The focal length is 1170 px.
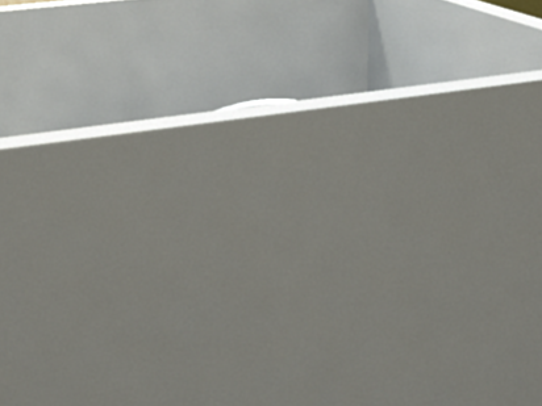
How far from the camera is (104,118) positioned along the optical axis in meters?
0.49

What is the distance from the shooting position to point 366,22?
1.714ft

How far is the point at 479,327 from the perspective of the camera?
35.4cm

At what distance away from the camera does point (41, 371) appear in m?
0.31

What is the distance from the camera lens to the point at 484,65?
43.7 cm

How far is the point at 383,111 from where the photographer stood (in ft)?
1.05

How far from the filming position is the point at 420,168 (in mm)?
329

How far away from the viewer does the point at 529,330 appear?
1.187 feet

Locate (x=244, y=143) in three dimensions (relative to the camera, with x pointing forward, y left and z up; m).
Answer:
(0.307, 0.007, 0.016)

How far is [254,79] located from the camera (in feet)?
1.68
